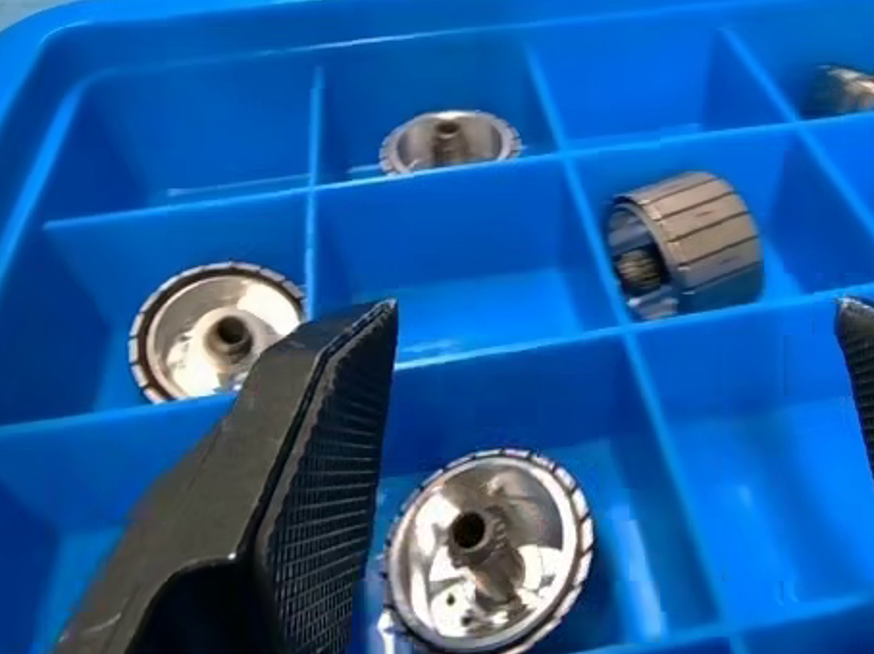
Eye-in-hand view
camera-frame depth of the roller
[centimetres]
11.9 cm.
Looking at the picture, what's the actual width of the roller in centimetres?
3.5 cm.
